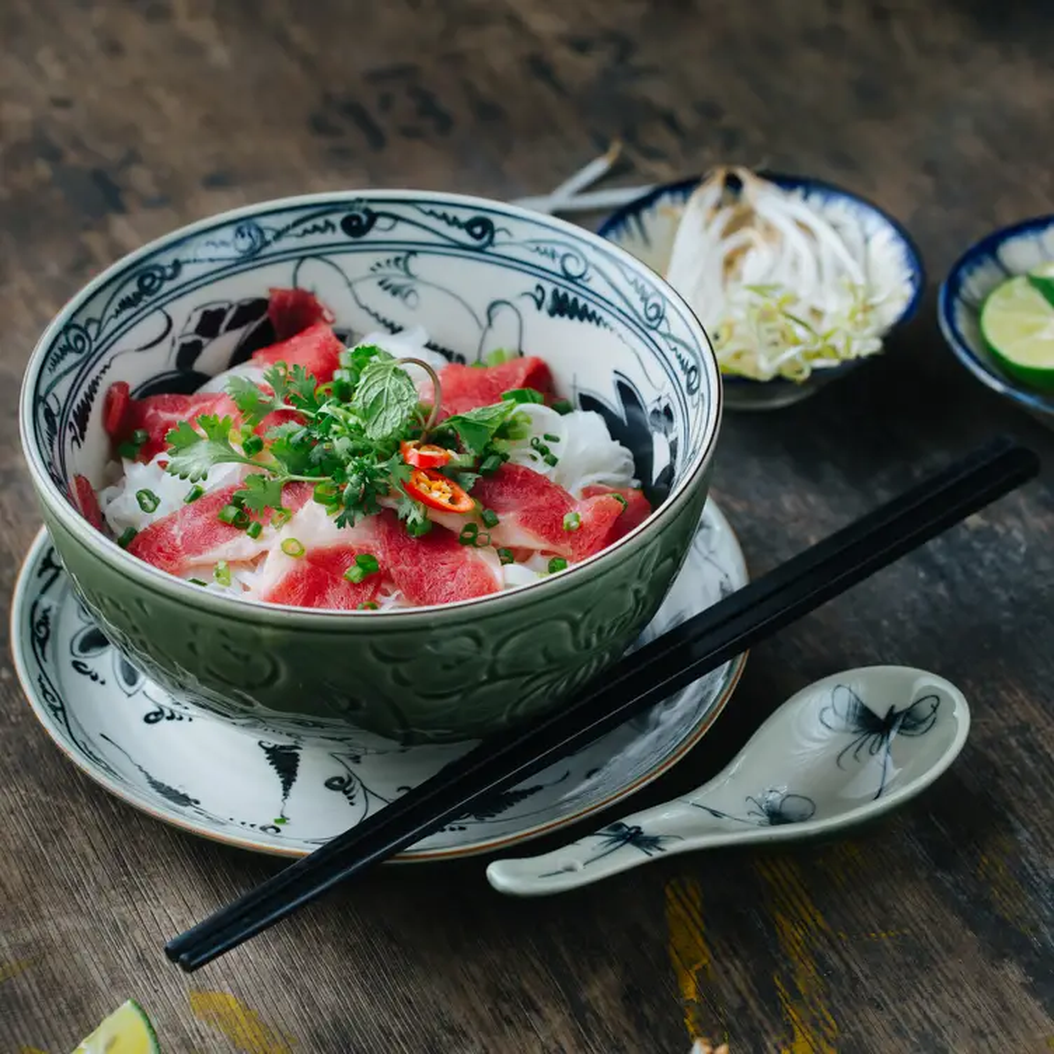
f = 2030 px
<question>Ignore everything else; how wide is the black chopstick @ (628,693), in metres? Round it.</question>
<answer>0.01 metres.</answer>
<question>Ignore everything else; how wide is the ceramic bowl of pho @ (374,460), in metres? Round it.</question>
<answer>0.15 metres.</answer>
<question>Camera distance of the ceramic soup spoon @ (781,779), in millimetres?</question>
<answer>442 millimetres.</answer>
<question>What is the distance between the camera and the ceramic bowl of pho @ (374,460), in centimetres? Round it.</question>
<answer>44 centimetres.</answer>
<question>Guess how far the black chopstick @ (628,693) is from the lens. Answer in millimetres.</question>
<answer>433 millimetres.</answer>
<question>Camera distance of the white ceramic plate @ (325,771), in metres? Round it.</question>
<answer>0.44 metres.</answer>
